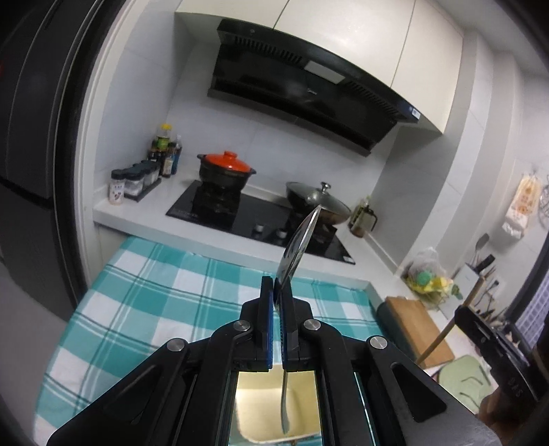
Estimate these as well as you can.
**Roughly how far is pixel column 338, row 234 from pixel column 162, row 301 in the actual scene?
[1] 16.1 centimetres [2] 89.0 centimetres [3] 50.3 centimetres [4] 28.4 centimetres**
[2]

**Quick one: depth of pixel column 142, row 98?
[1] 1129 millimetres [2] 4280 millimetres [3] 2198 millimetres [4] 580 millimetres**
[4]

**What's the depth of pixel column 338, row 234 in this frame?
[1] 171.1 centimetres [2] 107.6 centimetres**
[2]

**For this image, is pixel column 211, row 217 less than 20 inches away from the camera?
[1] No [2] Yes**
[1]

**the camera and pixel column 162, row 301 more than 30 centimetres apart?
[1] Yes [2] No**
[1]

